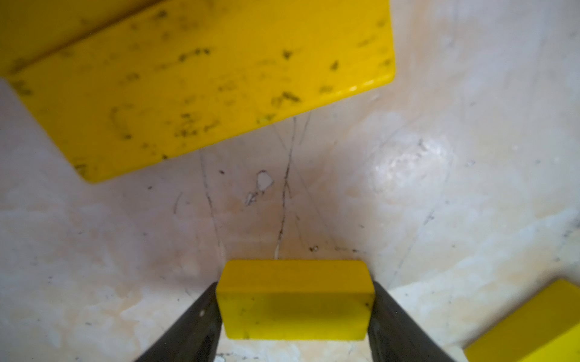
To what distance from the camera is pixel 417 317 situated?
10.4cm

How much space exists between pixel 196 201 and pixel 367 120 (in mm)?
68

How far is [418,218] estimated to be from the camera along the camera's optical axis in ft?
0.264

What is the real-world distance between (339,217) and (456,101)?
0.052 meters

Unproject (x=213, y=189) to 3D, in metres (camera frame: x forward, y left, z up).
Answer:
(0.077, 0.030, -0.004)

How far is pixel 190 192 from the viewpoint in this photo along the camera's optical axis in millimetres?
78

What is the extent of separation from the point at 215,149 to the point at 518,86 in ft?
0.317

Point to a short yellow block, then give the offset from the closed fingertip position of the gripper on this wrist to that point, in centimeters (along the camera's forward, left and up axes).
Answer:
(293, 298), offset (-1.7, 0.0, 0.7)

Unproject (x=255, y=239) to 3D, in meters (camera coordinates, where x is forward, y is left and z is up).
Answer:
(0.086, 0.016, -0.024)

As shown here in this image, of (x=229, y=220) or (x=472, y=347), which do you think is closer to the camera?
(x=229, y=220)

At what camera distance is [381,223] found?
8.2 centimetres

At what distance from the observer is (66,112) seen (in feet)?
0.174

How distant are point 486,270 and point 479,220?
1.12 inches

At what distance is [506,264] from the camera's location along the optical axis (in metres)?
0.089

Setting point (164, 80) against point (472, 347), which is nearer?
point (164, 80)

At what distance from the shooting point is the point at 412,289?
96 mm

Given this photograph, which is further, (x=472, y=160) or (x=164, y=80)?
(x=472, y=160)

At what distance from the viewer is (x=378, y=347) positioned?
80 millimetres
